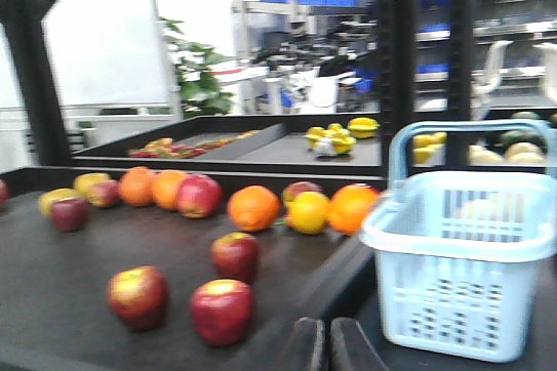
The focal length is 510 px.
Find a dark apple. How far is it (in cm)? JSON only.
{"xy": [222, 304], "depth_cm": 60.7}
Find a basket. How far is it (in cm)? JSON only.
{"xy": [449, 217], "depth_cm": 75.6}
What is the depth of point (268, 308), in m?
0.715
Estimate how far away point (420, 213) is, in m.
0.733
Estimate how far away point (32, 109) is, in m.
1.445
